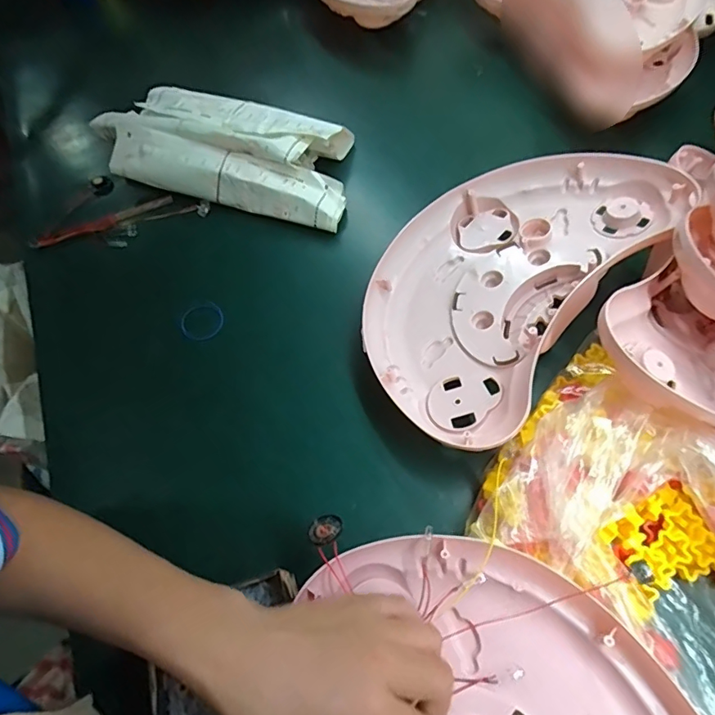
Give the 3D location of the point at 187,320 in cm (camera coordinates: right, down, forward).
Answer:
(-18.4, -4.0, 51.7)

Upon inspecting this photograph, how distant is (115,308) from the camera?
1.785ft

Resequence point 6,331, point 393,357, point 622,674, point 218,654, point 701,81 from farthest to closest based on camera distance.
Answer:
point 701,81 → point 6,331 → point 393,357 → point 622,674 → point 218,654

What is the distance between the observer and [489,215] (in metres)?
0.54

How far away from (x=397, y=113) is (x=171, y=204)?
35.3 centimetres

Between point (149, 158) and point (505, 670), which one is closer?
point (505, 670)

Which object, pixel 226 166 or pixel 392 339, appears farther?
pixel 226 166

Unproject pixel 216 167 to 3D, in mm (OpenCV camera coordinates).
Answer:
(-167, -225, 566)

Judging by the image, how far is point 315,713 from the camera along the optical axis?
24.8 cm

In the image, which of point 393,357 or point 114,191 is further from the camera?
point 114,191

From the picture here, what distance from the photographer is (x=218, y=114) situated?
0.61m

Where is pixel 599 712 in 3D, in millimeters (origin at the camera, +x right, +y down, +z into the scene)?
(156, 229, 308)

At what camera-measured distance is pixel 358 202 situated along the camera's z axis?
602 mm

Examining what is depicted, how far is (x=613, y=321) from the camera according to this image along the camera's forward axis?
0.40m

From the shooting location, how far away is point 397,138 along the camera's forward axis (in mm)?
679

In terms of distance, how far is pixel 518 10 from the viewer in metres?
0.69

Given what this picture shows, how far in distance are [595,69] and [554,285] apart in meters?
0.39

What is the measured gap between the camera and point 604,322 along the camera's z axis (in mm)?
375

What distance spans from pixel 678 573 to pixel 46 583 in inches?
17.35

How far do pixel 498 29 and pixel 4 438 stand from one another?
863 mm

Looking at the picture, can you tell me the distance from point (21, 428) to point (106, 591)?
1.163 ft

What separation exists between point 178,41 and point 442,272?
0.71m

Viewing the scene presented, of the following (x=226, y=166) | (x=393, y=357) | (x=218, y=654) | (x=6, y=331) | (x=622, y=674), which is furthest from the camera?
(x=6, y=331)
